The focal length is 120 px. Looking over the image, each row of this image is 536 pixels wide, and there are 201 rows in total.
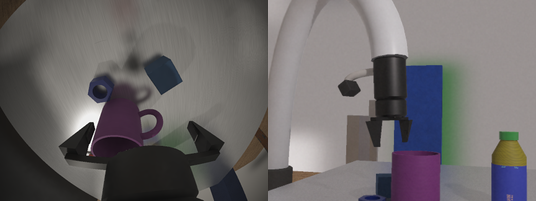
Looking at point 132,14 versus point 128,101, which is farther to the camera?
point 128,101

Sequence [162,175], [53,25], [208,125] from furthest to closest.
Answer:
[208,125] > [53,25] > [162,175]

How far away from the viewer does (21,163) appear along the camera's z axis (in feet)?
0.970

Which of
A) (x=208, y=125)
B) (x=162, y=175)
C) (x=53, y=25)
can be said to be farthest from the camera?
(x=208, y=125)

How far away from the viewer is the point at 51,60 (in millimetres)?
168

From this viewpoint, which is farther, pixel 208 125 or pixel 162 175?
pixel 208 125

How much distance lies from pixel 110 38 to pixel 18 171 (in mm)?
617

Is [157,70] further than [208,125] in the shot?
No

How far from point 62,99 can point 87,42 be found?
0.122 meters

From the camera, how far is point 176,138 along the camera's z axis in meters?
0.274

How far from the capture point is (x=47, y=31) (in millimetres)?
142

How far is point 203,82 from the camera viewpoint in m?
0.201

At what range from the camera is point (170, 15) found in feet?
0.471

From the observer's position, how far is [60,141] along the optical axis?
273mm

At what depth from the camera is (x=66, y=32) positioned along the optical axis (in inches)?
5.86

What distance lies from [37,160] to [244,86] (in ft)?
2.828

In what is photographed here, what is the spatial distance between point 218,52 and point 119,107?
209 millimetres

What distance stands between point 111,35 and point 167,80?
0.109 metres

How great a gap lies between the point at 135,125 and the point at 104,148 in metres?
0.073

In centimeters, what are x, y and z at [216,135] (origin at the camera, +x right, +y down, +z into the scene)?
(25.1, 10.2, 28.3)

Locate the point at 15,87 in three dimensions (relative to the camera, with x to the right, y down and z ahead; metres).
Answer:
(-0.291, -0.039, 0.184)

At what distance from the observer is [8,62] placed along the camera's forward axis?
152 mm

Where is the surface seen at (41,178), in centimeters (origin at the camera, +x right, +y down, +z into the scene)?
(-47.3, 38.9, 36.7)
